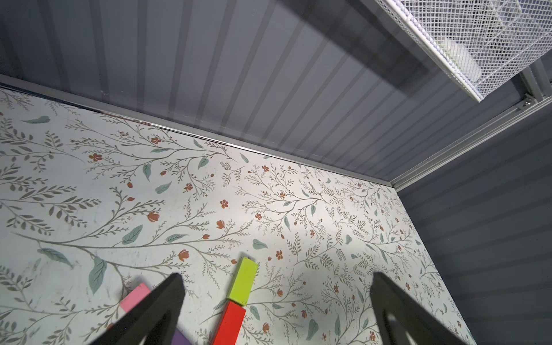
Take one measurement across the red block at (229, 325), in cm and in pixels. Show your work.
True size ≈ 3.0 cm
Edge pixels: (220, 322), (240, 329)
Apparent size = √((240 − 220)² + (329 − 322)²) = 21 px
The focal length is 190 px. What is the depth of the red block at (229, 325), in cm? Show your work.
Distance from the camera = focal length × true size ÷ apparent size = 190 × 3.0 ÷ 21 = 27.1 cm
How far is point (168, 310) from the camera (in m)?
0.082
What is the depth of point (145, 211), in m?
0.300
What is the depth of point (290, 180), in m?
0.505
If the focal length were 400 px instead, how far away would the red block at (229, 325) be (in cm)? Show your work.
Distance from the camera = focal length × true size ÷ apparent size = 400 × 3.0 ÷ 21 = 57.1 cm
